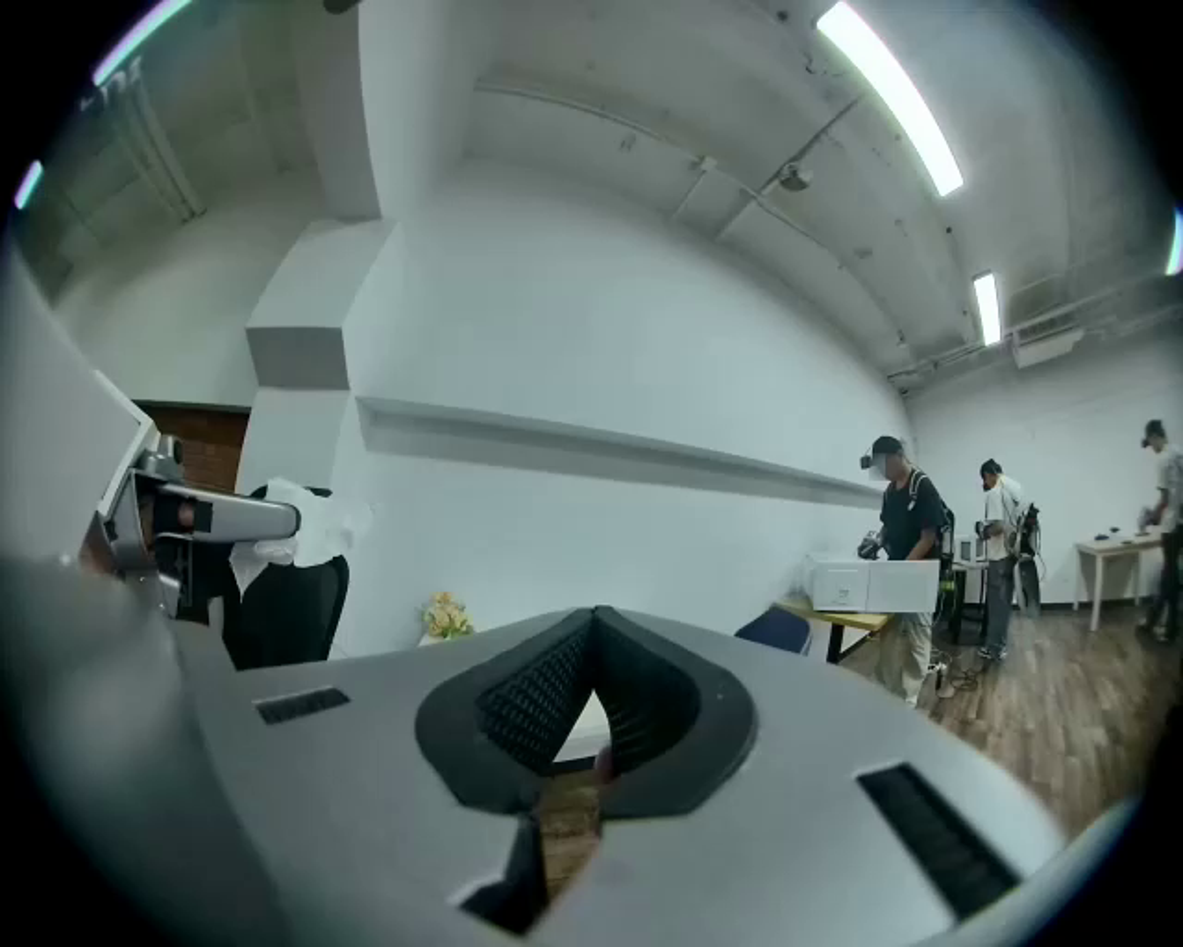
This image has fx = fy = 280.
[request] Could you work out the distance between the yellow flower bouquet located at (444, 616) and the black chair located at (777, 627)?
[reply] 116.3 cm
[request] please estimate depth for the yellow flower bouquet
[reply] 70.0 cm
